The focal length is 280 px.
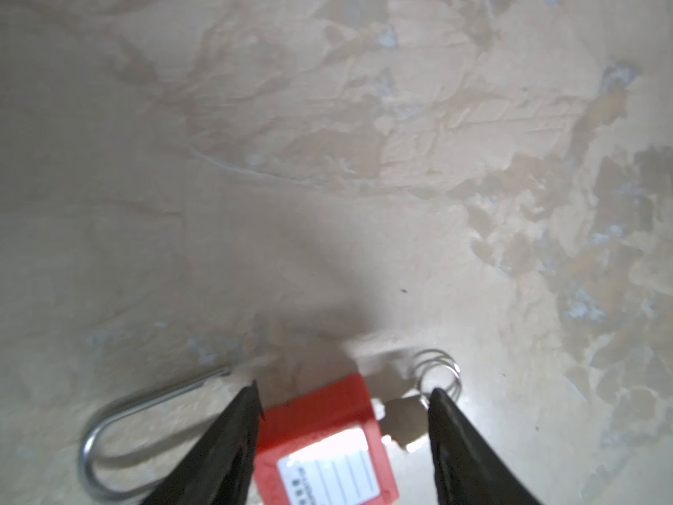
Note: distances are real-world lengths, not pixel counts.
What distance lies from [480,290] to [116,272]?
0.144 m

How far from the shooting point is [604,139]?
0.128 metres

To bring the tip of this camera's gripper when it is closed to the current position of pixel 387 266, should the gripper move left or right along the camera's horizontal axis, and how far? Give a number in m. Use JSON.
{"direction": "right", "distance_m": 0.019}

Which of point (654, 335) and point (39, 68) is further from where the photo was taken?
point (654, 335)

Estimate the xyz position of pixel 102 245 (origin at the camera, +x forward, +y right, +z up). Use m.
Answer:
(0.101, -0.082, 0.003)

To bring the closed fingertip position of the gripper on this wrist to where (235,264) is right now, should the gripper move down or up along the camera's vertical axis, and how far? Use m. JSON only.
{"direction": "up", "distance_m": 0.044}

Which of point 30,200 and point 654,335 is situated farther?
point 654,335

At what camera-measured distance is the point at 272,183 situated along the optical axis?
0.352 ft

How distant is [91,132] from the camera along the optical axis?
0.318 feet

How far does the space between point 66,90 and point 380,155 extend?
0.109m

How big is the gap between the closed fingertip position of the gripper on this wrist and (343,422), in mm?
8

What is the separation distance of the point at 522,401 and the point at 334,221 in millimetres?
121

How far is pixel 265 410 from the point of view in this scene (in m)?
0.116

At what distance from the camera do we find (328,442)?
0.099 m

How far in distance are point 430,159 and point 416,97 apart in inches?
0.95

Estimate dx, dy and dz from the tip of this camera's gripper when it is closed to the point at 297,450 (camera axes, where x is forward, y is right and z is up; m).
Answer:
(0.002, -0.015, -0.014)

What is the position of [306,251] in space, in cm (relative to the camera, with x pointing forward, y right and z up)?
(11.2, -1.2, 0.1)

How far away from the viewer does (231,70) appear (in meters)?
0.101

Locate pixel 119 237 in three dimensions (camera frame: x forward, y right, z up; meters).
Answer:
(0.102, -0.076, 0.005)

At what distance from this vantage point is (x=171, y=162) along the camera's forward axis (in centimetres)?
10.2

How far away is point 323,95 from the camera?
0.351 ft

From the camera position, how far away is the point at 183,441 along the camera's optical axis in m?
0.112

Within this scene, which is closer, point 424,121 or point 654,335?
point 424,121

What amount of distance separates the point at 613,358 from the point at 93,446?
23.1 cm

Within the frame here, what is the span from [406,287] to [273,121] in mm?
81
